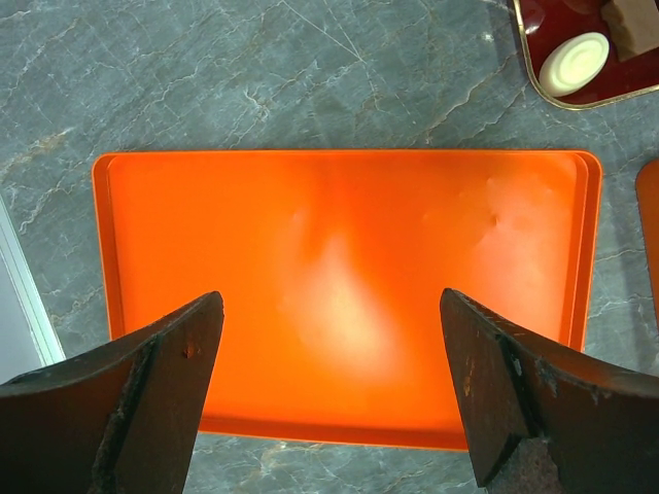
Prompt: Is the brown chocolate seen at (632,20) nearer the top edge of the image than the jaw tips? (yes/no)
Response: Yes

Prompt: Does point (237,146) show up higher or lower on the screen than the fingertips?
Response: Higher

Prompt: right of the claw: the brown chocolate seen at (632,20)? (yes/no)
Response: Yes

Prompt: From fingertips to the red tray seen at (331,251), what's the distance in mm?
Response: 125

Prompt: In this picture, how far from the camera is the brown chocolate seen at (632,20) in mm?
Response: 213

